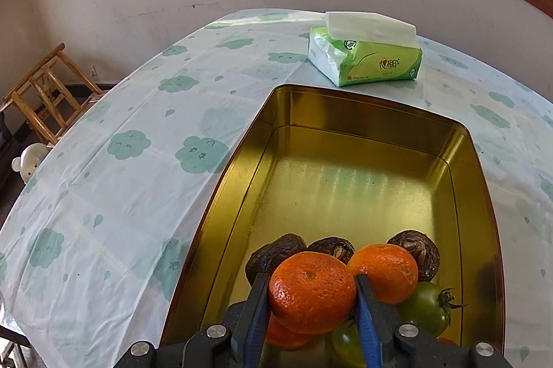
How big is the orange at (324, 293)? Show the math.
Real span ≈ 3.5 cm
Edges: (269, 293), (355, 293)
Span in the image = 355 − 269 = 86 px
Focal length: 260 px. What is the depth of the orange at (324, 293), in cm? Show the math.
Depth = focal length × real span / span in the image = 260 × 3.5 / 86 = 10.6 cm
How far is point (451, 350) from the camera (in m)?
0.069
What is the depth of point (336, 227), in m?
0.194
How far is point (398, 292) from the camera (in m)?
0.125
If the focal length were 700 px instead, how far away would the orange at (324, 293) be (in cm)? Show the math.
Depth = focal length × real span / span in the image = 700 × 3.5 / 86 = 28.5 cm
